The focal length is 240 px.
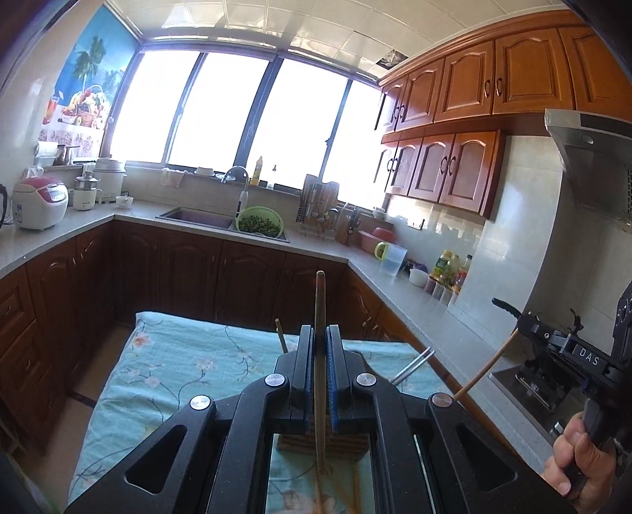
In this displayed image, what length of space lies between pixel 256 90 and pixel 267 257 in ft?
4.632

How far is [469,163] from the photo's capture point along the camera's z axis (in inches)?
36.10

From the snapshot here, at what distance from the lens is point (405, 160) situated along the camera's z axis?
4.762 feet

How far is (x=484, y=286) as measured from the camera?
0.841 m

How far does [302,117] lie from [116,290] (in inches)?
72.95

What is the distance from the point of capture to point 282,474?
10.17 inches

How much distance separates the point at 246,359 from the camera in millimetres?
479

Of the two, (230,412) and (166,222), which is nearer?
(230,412)

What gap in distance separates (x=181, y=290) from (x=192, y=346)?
0.931m

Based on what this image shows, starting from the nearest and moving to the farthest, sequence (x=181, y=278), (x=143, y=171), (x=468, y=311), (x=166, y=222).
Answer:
(x=468, y=311)
(x=166, y=222)
(x=181, y=278)
(x=143, y=171)

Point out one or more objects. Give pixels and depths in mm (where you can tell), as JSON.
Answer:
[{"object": "wooden chopstick", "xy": [319, 300]}, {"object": "wooden utensil block", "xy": [346, 446], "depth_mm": 292}, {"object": "stove", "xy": [527, 392]}, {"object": "sink", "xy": [197, 215], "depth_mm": 1463}, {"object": "rice cooker", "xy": [40, 201]}, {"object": "green colander", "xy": [259, 223], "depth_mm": 1469}]

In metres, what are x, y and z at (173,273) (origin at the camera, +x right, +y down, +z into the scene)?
(-0.814, 0.015, 1.183)

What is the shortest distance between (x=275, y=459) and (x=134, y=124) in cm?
235.2

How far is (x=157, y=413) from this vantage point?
273 mm

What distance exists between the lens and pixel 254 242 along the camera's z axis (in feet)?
4.057

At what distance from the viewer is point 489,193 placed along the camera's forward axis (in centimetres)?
80.5

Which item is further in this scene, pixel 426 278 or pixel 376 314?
pixel 426 278

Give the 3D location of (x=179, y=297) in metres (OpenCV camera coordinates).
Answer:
(-0.816, 0.154, 1.240)
